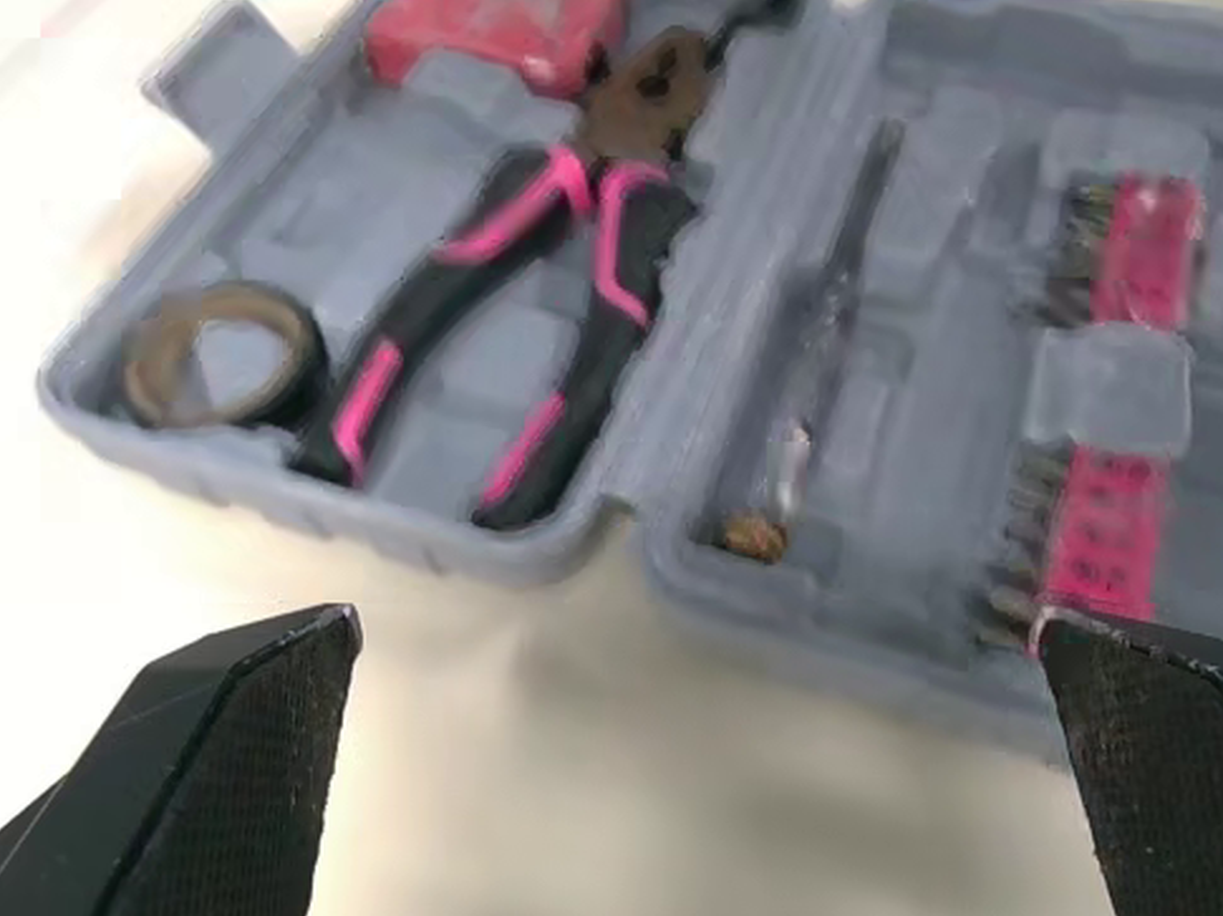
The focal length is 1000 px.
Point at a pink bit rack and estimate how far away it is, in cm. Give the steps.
Position in the image: (1105, 538)
Opposite edges: (1053, 524), (1160, 541)
Size in pixels = sqrt((1160 - 1053)^2 + (541 - 524)^2) = 108 px
Physical size ≈ 1.8 cm
Depth = focal length * physical size / size in pixels = 1000 * 1.8 / 108 = 16.7 cm
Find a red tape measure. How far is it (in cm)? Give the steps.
Position in the image: (495, 11)
Opposite edges: (366, 29), (621, 29)
Size in pixels = 621 - 366 = 255 px
Physical size ≈ 6.7 cm
Depth = focal length * physical size / size in pixels = 1000 * 6.7 / 255 = 26.3 cm
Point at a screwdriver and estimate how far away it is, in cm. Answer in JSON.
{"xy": [840, 288], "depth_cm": 21.1}
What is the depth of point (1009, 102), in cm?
24.0
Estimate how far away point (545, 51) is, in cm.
24.9
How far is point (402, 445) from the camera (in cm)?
19.7
